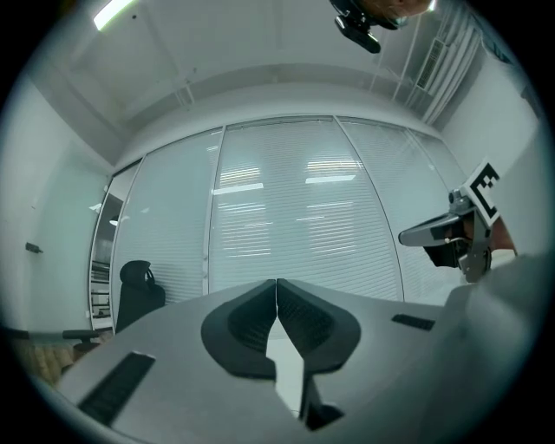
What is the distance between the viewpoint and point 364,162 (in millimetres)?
861

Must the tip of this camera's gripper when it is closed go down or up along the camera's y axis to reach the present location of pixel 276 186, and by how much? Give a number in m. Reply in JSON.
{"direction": "up", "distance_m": 0.272}

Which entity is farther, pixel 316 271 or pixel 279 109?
pixel 279 109

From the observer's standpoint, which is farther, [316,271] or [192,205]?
[192,205]

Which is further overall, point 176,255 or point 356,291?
point 176,255

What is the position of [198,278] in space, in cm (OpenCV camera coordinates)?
(-45.0, 33.5, 64.2)

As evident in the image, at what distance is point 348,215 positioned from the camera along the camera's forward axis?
0.726 metres

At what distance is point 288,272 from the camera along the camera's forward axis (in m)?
0.634

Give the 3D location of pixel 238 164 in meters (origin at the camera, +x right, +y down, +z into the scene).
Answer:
(-0.286, -0.415, 0.909)

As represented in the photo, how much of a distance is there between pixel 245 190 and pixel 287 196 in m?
0.272

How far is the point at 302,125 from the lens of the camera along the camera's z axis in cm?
106.0

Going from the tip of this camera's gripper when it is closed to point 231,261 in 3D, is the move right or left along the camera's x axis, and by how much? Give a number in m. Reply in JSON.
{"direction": "left", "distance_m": 0.258}

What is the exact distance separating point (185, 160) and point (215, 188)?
539 mm

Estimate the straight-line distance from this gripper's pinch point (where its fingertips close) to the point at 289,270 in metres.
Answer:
0.568

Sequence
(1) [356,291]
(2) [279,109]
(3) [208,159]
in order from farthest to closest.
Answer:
(2) [279,109] → (3) [208,159] → (1) [356,291]

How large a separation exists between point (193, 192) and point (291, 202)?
0.702 metres

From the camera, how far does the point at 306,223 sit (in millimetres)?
723

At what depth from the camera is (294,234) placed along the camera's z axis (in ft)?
2.307

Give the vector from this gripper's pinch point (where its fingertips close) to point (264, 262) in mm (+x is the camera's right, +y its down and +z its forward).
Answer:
(-73, 167, 549)

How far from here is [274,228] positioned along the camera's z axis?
72.1cm

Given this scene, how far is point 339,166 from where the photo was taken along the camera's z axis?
2.821 feet

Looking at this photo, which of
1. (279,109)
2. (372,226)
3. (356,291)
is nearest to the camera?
(356,291)

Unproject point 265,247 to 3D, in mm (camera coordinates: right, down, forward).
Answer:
(-62, 147, 686)

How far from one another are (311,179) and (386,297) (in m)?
0.843

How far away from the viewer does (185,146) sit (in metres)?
1.065

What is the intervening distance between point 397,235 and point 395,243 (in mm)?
61

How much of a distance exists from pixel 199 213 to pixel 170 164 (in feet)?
2.449
